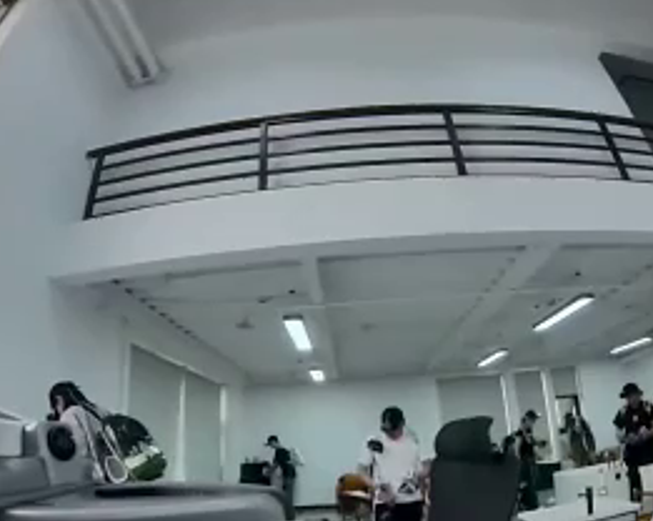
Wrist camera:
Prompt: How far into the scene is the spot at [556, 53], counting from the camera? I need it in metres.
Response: 3.50 m.

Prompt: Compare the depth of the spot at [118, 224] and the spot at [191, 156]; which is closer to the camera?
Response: The spot at [118, 224].

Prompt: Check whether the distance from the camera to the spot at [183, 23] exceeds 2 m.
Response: Yes.

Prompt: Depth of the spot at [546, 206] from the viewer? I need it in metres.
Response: 2.44 m.

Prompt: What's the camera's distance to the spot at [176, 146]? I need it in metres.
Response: 3.18 m.

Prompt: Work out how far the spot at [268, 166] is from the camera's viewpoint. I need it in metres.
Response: 3.01 m.

